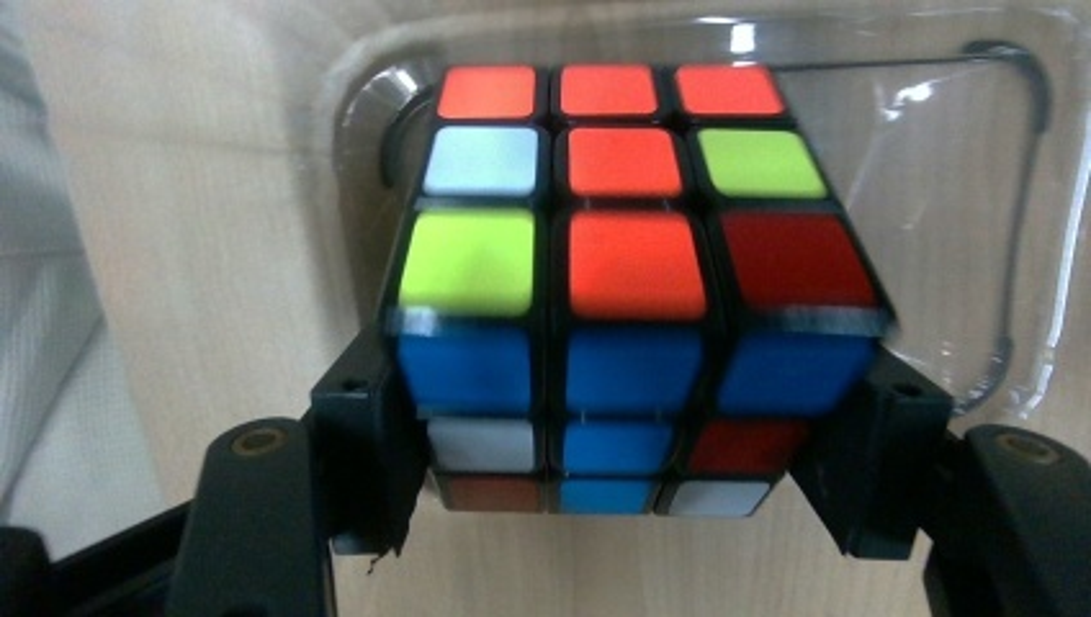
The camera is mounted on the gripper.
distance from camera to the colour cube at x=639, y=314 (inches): 3
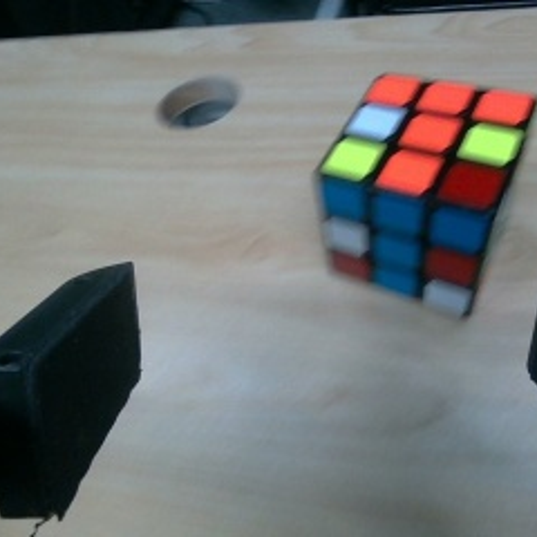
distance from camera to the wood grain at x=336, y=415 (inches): 6
